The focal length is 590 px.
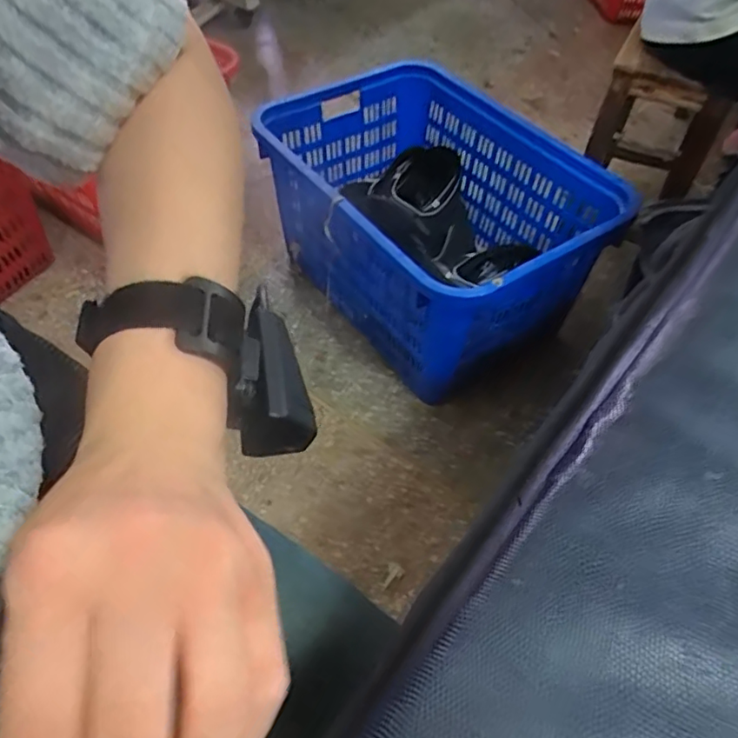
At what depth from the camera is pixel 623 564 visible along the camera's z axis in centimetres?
22.4

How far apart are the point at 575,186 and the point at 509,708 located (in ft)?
3.473

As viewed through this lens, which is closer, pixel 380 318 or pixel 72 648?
pixel 72 648

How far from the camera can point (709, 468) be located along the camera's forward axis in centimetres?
24.6

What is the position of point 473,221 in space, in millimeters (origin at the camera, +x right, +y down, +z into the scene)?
(236, -335, 1340)

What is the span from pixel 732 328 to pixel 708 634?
0.525ft

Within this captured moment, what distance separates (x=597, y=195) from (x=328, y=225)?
48.8 centimetres

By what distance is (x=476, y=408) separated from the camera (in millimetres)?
1177

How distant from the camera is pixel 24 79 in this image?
21.3 centimetres

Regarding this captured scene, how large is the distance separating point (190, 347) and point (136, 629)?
11.4 cm

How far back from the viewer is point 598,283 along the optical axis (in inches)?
50.45

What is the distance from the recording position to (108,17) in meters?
0.232

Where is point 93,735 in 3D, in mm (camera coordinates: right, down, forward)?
(-63, 84, 135)

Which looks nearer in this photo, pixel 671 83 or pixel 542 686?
pixel 542 686

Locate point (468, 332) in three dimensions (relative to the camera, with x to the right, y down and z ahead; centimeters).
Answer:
(16.8, -6.2, 99.4)

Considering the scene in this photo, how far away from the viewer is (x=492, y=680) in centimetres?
20.1

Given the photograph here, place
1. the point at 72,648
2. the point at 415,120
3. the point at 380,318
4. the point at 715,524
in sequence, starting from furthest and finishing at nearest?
1. the point at 415,120
2. the point at 380,318
3. the point at 715,524
4. the point at 72,648

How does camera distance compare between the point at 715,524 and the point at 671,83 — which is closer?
the point at 715,524

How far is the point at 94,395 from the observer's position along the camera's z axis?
0.700ft

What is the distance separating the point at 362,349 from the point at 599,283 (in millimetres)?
533

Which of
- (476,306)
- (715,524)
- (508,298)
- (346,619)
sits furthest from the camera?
(508,298)

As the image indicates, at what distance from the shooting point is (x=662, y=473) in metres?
0.244

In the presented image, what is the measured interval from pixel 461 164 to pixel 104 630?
1294 millimetres
